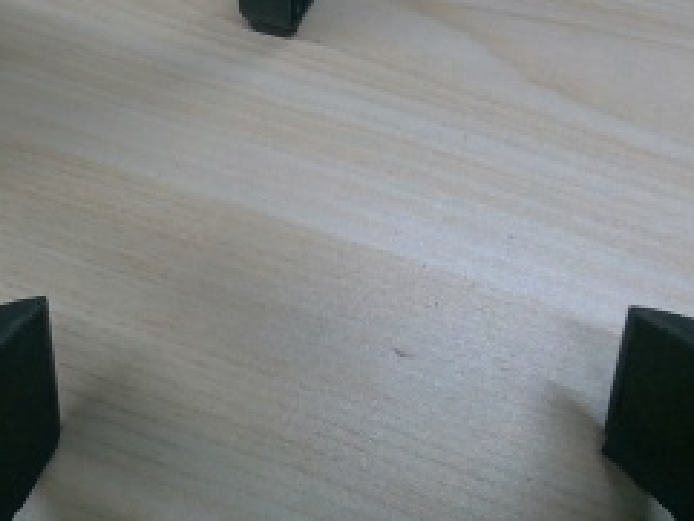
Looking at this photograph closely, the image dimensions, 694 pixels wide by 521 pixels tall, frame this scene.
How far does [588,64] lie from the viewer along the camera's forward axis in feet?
0.482

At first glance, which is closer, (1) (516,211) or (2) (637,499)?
(2) (637,499)

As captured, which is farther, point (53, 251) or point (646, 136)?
point (646, 136)

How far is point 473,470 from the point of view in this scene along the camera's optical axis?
0.322 feet

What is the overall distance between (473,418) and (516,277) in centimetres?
2.8

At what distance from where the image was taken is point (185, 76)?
13.5 cm

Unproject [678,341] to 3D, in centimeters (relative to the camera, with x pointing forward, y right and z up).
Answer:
(7.8, 3.9, -1.0)

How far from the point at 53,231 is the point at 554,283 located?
3.63 inches

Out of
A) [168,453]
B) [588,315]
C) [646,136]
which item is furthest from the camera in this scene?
[646,136]

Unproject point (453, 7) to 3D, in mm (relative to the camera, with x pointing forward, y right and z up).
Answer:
(153, 24, 59)

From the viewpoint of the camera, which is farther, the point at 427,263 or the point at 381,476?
the point at 427,263

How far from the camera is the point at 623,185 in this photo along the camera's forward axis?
0.426 ft

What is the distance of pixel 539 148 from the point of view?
0.133m

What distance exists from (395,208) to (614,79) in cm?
6.1

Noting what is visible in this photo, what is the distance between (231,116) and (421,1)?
0.187 ft

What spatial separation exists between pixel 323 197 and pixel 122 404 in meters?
0.054

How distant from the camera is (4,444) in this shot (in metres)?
0.066

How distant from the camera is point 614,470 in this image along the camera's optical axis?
10.1 centimetres

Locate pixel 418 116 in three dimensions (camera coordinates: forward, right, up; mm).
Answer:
(135, 14, 30)

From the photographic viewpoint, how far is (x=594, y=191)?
128mm

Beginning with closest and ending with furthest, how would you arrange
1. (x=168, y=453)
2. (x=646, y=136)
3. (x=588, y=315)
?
(x=168, y=453), (x=588, y=315), (x=646, y=136)

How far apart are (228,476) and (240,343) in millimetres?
22

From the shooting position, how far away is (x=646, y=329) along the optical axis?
83 millimetres
